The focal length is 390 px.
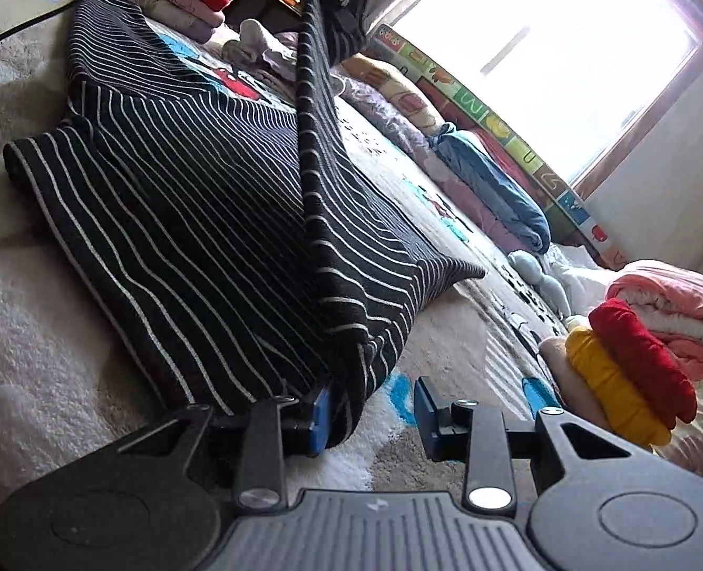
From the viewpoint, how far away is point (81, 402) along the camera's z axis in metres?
0.085

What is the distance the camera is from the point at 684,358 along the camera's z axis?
25.53 inches

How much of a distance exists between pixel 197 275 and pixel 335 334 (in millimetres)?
62

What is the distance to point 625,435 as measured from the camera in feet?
1.107

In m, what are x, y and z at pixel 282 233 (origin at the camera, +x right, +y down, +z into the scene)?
(-0.039, -0.029, 0.214)

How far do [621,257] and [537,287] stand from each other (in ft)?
2.897

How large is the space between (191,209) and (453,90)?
176.0cm

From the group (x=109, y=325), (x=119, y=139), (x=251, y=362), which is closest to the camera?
(x=109, y=325)

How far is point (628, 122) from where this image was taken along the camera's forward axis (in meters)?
1.458

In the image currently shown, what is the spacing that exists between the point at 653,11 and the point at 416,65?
4.671ft

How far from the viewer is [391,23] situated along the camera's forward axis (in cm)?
163.0

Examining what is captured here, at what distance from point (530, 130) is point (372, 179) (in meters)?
1.535

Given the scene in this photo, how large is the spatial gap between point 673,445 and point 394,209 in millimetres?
660

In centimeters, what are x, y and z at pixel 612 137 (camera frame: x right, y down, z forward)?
(127.5, -74.5, 151.7)

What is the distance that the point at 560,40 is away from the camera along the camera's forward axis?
147.5 centimetres

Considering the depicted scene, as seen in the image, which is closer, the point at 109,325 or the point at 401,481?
the point at 109,325

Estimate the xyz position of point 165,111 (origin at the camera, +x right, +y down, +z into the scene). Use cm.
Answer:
(-12.0, -11.1, 21.3)

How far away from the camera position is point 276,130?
356 mm

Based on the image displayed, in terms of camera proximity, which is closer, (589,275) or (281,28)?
(589,275)

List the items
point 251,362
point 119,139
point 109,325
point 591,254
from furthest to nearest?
point 591,254 > point 119,139 > point 251,362 > point 109,325

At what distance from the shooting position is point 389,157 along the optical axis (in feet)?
2.827

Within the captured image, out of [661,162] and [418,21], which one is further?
[418,21]

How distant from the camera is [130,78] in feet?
0.690
